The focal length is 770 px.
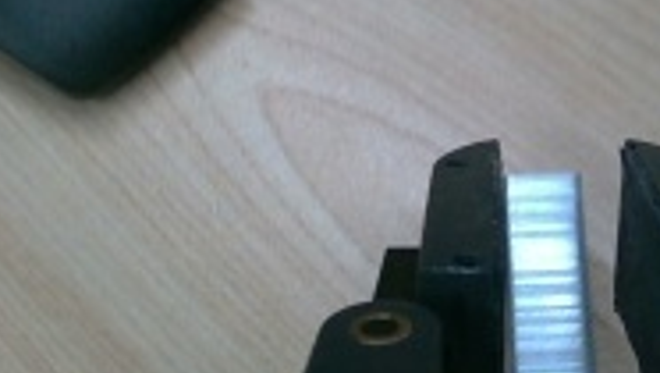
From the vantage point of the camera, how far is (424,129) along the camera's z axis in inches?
5.54

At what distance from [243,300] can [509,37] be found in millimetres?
68

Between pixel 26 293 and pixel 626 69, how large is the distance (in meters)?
0.113

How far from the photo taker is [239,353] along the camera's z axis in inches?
5.26

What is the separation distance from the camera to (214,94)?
15.2cm

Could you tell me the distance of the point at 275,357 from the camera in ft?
0.433

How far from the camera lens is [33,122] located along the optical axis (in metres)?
0.157

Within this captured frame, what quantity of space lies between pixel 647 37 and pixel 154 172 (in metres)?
0.095

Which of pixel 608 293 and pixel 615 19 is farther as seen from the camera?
pixel 615 19

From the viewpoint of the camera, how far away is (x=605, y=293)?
0.367 ft

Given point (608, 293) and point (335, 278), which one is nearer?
point (608, 293)

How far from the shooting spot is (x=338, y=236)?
0.450ft

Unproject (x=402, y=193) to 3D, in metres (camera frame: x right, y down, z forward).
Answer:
(0.013, 0.001, 0.137)

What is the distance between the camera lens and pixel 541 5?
145 mm

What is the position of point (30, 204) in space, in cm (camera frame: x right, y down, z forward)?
(-5.2, 0.3, 15.1)

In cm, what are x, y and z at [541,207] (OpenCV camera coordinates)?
(2.8, 0.3, 10.1)

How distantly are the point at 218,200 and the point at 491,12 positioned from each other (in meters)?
0.062

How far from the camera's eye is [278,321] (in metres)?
0.134

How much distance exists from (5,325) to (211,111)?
4.9 centimetres
